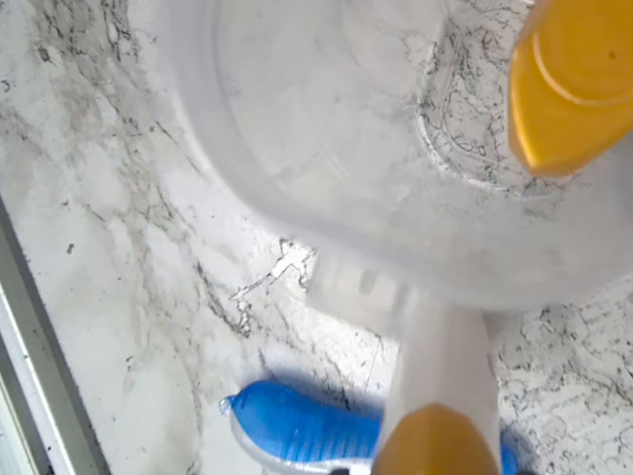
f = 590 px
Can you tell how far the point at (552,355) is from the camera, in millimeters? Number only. 199
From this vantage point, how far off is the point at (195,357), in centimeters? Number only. 25.2
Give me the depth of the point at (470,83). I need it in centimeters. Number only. 20.1
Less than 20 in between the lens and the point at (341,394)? Yes.
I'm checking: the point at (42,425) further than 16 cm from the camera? Yes.
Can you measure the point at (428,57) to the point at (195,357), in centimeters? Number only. 14.1
